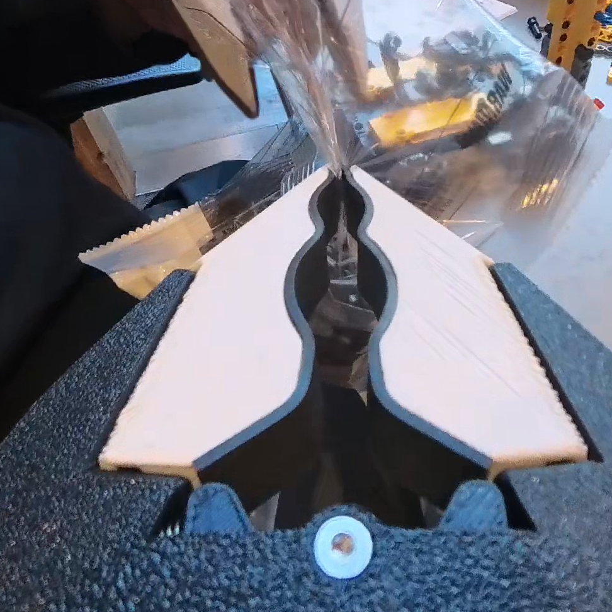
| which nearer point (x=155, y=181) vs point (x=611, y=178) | point (x=611, y=178) |
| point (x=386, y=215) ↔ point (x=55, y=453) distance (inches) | 2.9 |
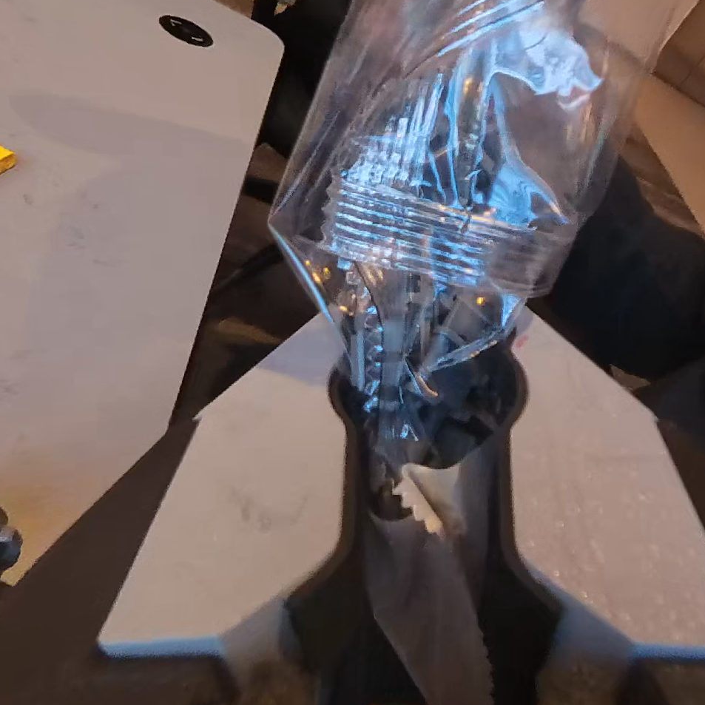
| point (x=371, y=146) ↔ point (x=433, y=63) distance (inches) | 0.6 |
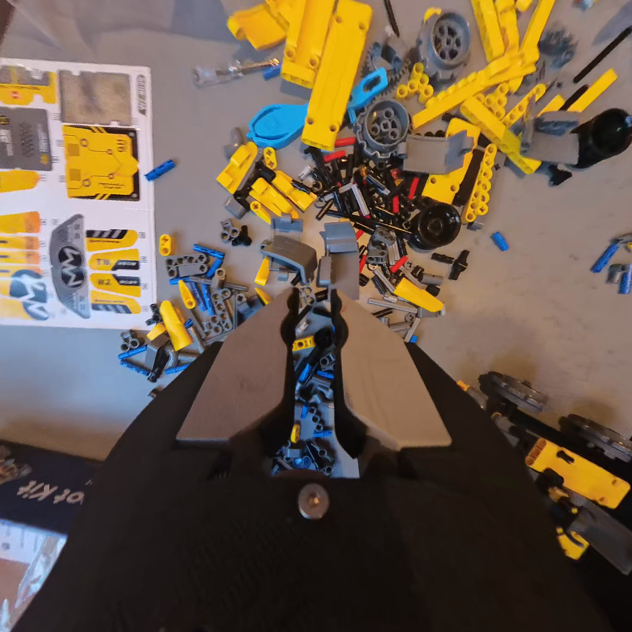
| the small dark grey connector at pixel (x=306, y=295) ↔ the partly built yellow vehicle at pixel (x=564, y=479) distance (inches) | 9.1 |
